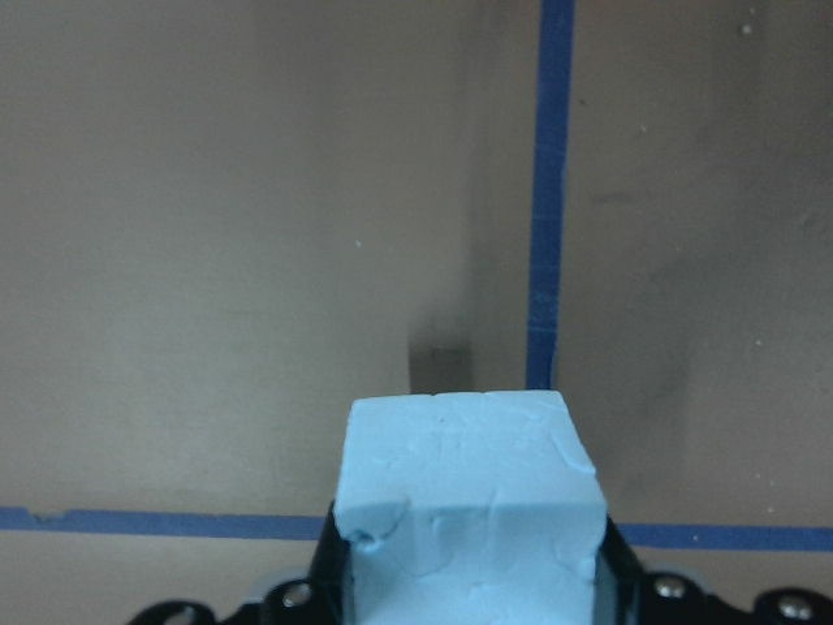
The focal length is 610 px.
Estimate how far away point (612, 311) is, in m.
0.198
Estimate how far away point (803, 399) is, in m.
0.202
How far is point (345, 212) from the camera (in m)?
0.194
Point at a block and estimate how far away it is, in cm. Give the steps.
Pixel: (473, 511)
Edges: (335, 507), (605, 507)
Size in pixels = 605 - 335 = 270 px
Actual size ≈ 5.7 cm
Distance from the camera = focal length * actual size / size in pixels = 610 * 5.7 / 270 = 12.9 cm
